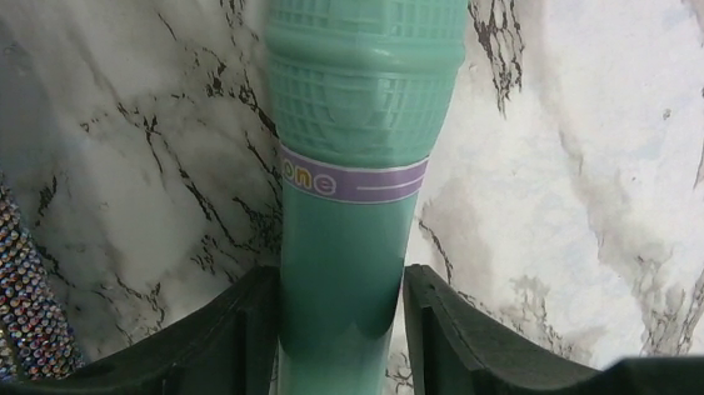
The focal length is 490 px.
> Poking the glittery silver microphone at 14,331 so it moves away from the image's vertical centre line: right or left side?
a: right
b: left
a: right
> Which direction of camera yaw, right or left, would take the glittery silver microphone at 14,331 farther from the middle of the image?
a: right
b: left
a: right
